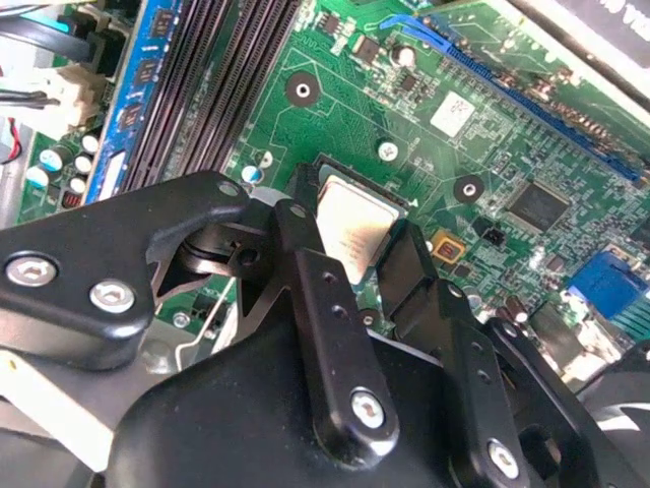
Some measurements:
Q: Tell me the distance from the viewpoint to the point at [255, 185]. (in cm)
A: 15.9
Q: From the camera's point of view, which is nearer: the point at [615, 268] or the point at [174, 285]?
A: point at [174, 285]
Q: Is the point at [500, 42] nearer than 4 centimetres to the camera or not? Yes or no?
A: No.
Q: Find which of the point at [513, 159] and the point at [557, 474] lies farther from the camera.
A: point at [513, 159]
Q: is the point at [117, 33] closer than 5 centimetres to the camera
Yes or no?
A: No.
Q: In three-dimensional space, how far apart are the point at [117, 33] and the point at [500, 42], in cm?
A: 11.2
